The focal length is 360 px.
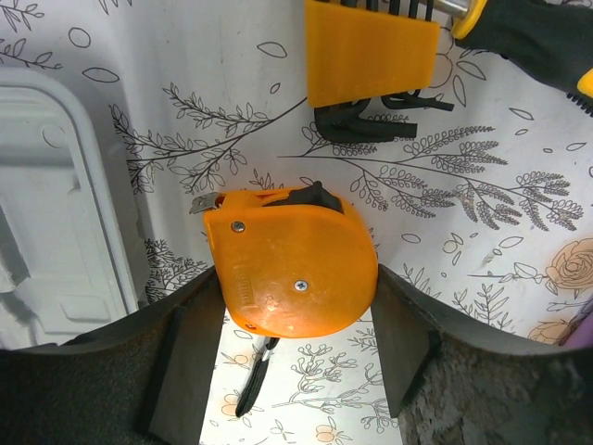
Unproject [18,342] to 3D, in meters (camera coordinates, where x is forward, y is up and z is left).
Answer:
(0.166, -0.054, 0.131)

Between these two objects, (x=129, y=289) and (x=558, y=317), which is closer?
(x=129, y=289)

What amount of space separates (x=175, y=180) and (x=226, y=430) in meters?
0.159

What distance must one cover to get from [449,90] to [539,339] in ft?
0.420

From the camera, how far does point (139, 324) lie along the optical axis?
0.274 ft

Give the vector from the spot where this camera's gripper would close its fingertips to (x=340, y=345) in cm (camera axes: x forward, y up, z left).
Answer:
(2.4, -3.8, -2.0)

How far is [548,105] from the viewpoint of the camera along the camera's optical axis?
0.116 metres

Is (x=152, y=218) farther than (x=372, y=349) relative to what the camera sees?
No

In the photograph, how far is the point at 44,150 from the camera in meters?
0.120

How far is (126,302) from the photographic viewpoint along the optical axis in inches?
5.26

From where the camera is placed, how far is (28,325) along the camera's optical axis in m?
0.158

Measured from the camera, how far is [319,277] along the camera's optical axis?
127mm

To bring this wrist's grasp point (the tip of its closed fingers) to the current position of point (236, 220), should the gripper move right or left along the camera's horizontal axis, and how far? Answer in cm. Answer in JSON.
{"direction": "left", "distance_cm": 2.0}

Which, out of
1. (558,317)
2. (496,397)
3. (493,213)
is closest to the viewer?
(496,397)

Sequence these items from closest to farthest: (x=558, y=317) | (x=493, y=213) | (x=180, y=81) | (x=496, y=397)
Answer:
(x=496, y=397), (x=180, y=81), (x=493, y=213), (x=558, y=317)

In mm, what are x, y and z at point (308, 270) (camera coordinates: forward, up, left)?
(126, -15, -3)

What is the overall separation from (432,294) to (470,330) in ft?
0.262

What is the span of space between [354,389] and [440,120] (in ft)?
0.463

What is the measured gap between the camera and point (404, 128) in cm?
11.1

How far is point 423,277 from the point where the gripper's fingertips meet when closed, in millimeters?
53

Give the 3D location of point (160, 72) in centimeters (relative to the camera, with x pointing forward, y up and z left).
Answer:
(11.4, 4.9, 4.4)

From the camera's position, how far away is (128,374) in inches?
2.59

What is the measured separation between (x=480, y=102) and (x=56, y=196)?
0.146 meters

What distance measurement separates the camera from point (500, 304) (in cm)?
15.8

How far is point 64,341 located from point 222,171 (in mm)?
115

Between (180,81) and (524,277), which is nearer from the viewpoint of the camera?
(180,81)

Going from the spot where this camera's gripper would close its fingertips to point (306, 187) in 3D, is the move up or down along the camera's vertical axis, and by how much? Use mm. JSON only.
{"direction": "up", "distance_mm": 32}
